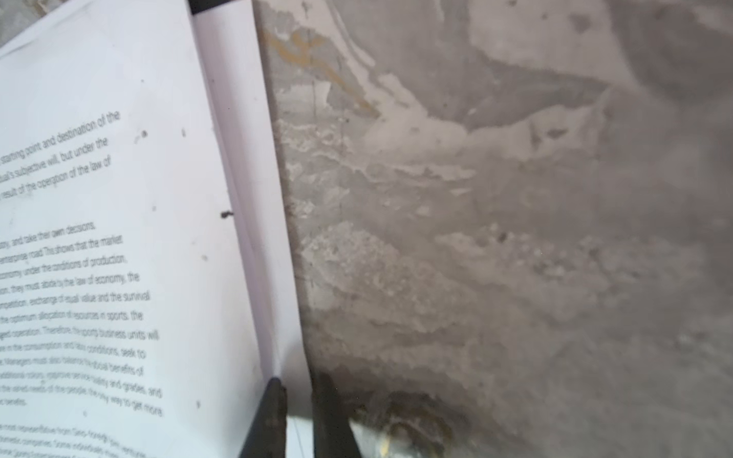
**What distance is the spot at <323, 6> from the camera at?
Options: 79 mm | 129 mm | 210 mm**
79 mm

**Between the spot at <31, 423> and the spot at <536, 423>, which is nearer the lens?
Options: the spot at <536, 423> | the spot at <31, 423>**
the spot at <536, 423>

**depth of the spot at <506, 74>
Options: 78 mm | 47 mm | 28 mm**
78 mm

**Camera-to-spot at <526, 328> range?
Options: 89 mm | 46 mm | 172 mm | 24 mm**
89 mm

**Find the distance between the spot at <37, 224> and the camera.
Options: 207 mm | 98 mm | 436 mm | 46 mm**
98 mm

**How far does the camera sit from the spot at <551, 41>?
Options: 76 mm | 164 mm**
76 mm

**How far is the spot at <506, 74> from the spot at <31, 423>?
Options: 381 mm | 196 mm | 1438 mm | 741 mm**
196 mm

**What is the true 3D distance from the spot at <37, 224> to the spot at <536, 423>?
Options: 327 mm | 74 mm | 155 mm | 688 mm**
155 mm

